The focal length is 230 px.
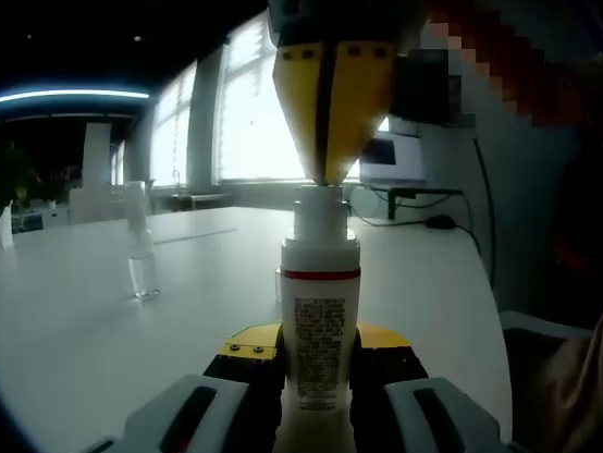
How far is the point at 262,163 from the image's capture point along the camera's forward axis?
181.7 centimetres

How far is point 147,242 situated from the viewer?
197 millimetres

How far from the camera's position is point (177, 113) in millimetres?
2630

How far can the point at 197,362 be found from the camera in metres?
0.119

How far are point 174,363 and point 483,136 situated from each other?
1.198 metres

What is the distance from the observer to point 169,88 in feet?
9.260

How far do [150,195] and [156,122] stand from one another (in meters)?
1.702

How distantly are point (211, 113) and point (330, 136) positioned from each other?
8.363 feet

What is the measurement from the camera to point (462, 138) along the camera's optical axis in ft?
2.665

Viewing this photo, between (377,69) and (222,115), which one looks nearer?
(377,69)

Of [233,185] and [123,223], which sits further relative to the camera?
[233,185]

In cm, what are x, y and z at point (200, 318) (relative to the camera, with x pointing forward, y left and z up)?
(17.3, 8.7, -7.8)

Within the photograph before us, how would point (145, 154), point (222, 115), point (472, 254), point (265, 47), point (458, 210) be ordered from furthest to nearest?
point (145, 154), point (222, 115), point (265, 47), point (458, 210), point (472, 254)

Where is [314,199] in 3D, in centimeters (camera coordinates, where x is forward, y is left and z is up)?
(7.6, -0.4, 0.9)

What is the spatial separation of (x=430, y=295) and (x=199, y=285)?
0.254 m

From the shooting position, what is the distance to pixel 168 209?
2.051m

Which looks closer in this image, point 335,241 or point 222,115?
point 335,241

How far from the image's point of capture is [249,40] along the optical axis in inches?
72.10

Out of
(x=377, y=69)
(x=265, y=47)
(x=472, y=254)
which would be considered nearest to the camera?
(x=377, y=69)

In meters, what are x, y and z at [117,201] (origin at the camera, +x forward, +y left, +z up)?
(0.869, 0.918, 0.121)

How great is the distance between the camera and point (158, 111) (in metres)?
3.041

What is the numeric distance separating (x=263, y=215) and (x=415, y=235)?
59.2cm

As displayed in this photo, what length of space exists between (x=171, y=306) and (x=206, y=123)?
2.494 meters
